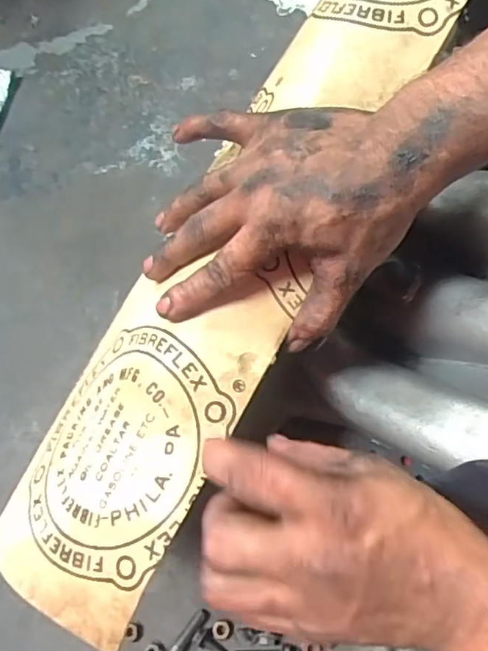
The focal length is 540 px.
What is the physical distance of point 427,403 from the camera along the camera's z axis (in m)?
0.340

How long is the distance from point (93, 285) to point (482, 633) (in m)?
0.470

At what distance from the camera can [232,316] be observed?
31.2 cm

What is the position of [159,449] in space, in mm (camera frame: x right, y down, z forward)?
(-46, 67, 306)

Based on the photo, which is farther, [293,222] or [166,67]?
[166,67]

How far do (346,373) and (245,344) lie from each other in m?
0.108

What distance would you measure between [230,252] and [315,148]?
7.1 centimetres

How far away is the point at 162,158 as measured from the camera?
0.629 metres

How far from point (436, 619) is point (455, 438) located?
0.108 meters

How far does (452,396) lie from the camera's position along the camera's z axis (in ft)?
1.108

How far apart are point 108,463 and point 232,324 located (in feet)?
0.339

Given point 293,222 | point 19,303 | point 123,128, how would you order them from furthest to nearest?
point 123,128, point 19,303, point 293,222

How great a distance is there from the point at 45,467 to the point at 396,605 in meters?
0.221

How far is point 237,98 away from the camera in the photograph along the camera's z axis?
0.652 m

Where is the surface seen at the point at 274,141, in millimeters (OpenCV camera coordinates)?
(17, -100, 290)

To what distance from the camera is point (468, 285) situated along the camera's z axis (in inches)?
14.56

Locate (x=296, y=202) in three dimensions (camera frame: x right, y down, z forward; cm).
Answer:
(2.7, -6.3, 27.2)

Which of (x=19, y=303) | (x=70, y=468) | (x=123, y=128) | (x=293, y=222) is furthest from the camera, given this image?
(x=123, y=128)

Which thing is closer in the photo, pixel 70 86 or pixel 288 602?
pixel 288 602

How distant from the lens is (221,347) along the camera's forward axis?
311 mm

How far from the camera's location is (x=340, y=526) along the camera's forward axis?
23.1 cm

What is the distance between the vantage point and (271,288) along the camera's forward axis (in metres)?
0.314

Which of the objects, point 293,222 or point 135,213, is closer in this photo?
point 293,222
